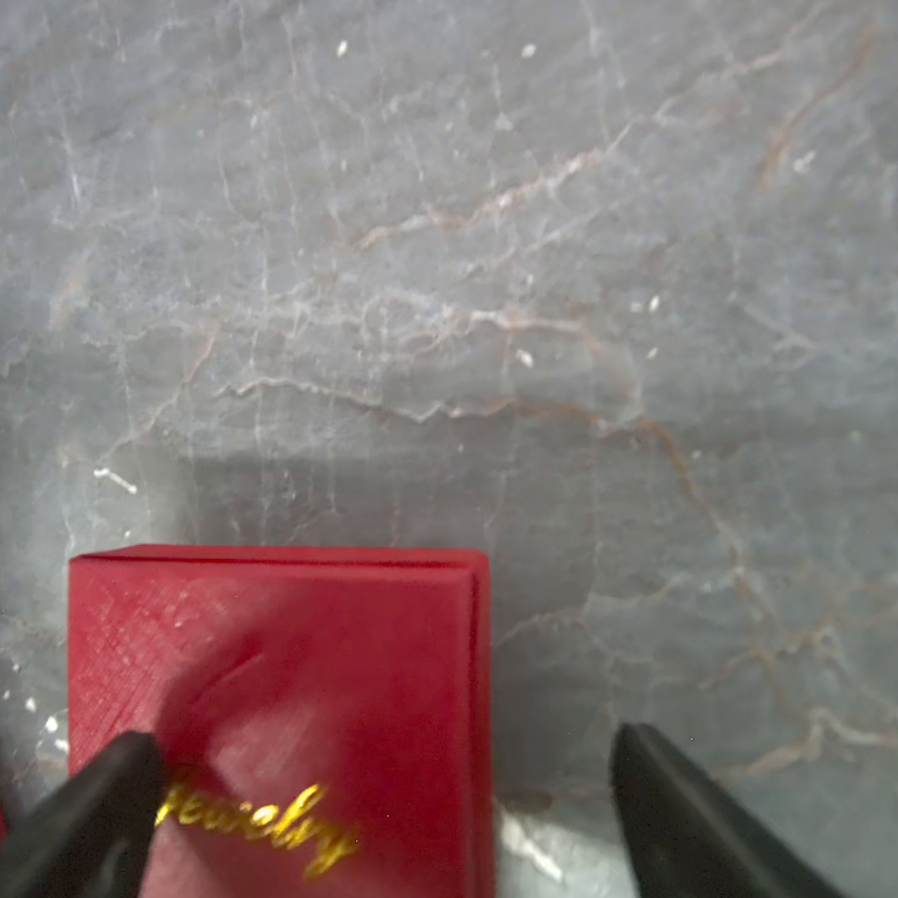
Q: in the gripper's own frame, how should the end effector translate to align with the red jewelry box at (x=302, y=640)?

Left: 15 millimeters; up: 22 millimeters

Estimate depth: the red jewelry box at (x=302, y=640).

About 90 millimeters

